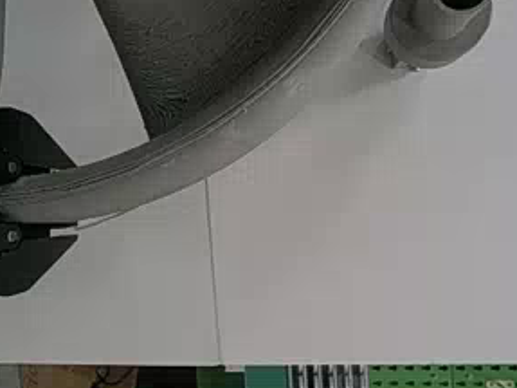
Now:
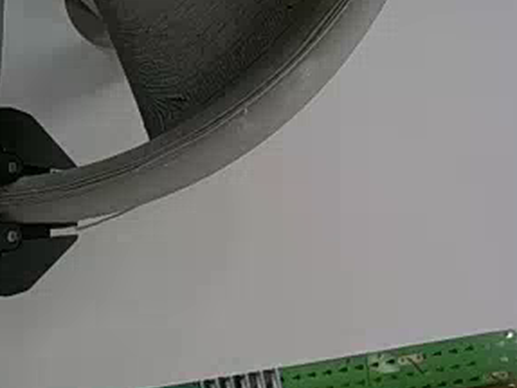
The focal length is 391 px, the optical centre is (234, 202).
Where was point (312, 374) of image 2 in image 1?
[393, 382]
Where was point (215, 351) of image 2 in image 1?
[433, 338]
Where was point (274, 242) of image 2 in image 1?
[506, 246]
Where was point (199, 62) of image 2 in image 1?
moved
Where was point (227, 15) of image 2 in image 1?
moved
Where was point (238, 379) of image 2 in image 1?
[326, 376]
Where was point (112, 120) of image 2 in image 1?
[366, 119]
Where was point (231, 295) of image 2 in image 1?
[457, 289]
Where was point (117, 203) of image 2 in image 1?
on the gripper
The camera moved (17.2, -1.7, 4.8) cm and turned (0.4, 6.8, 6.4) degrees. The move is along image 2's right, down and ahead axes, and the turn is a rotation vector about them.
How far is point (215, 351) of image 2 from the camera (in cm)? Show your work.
Same point in image 1: (433, 338)
Lens distortion: small
With the camera's turn undone = (433, 338) rotated by (-0.4, -6.8, -6.4) degrees = (391, 314)
Parallax in x = 391 - 215 = 176 px
Pixels from centre = 391 - 234 = 157 px
Depth = (focal length * move right - pixels from centre * move ahead) / parallax = (391 * 17.2 - 157 * 4.8) / 176 = (6725.2 - 753.6) / 176 = 5971.6 / 176 = 33.9 cm
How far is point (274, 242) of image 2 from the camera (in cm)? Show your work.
Same point in image 1: (506, 246)
Lens distortion: small
With the camera's turn undone = (506, 246) rotated by (-0.4, -6.8, -6.4) degrees = (445, 220)
Parallax in x = 445 - 274 = 171 px
Pixels from centre = 445 - 234 = 211 px
Depth = (focal length * move right - pixels from centre * move ahead) / parallax = (391 * 17.2 - 211 * 4.8) / 171 = (6725.2 - 1012.8) / 171 = 5712.4 / 171 = 33.4 cm
